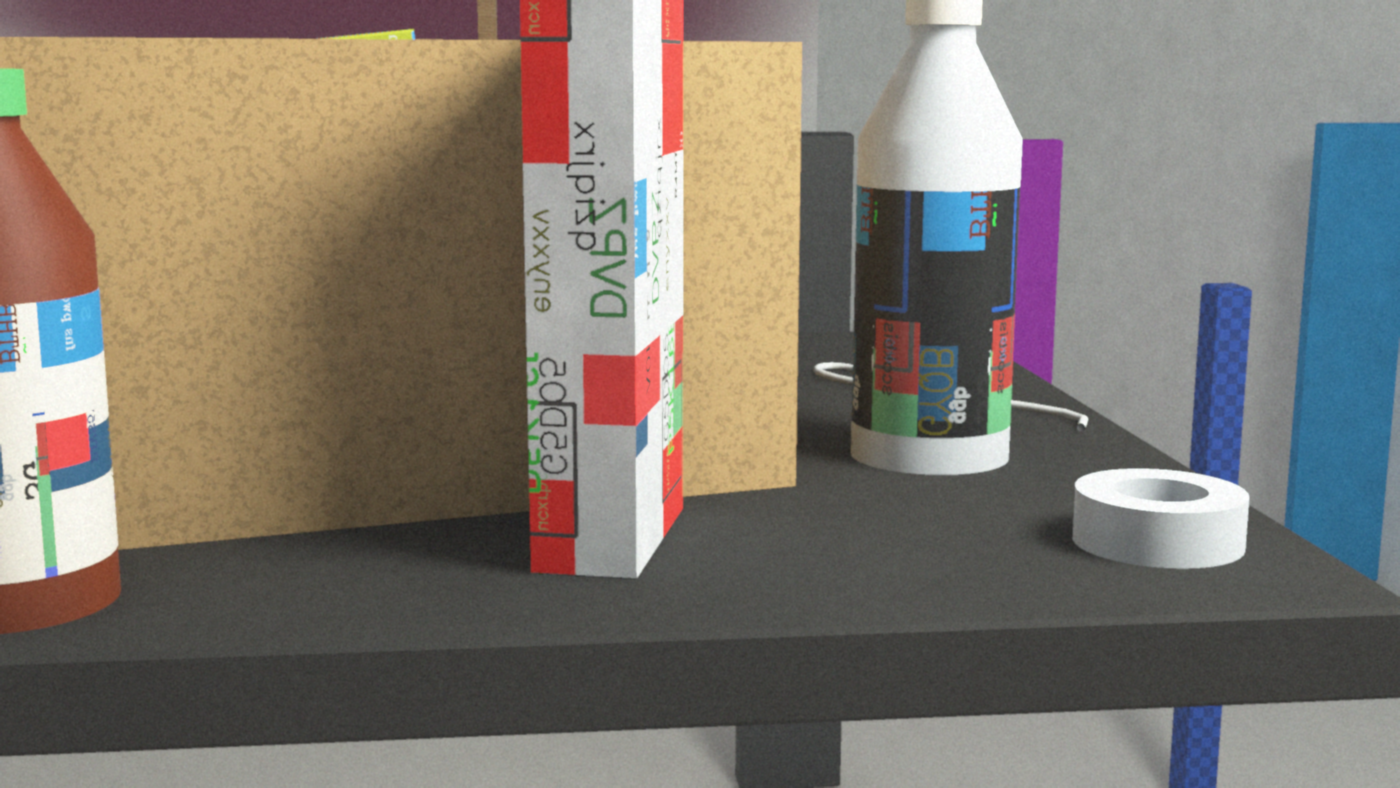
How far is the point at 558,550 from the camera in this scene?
519mm

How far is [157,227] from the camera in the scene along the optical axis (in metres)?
0.533

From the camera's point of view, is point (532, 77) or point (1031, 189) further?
point (1031, 189)

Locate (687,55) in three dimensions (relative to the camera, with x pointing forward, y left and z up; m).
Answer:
(0.584, 0.005, 0.123)

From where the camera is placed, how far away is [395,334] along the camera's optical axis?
1.860 ft

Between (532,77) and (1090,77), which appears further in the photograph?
(1090,77)

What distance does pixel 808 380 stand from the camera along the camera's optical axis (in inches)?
33.12

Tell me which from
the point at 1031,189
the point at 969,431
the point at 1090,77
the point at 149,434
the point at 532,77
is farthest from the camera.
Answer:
the point at 1090,77

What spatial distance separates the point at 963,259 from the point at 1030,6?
3868mm

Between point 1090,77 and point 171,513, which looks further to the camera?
point 1090,77

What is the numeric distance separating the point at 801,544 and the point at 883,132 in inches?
7.03

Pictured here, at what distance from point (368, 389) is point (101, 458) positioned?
0.106m

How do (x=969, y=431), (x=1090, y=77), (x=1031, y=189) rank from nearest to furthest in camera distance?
(x=969, y=431) < (x=1031, y=189) < (x=1090, y=77)

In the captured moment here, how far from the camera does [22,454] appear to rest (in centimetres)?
46.1

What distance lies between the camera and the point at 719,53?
58.8 centimetres

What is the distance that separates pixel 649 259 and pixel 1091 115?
3.755m

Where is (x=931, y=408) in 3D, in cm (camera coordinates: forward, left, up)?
(64.5, -9.3, -0.6)

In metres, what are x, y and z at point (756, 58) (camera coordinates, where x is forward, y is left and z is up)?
(0.593, -0.021, 0.123)

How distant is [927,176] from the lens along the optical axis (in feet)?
2.057

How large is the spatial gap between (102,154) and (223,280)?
55mm

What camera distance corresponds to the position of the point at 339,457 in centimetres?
56.8

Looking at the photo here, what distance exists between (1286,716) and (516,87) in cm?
236.2

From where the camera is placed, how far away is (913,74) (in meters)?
0.636
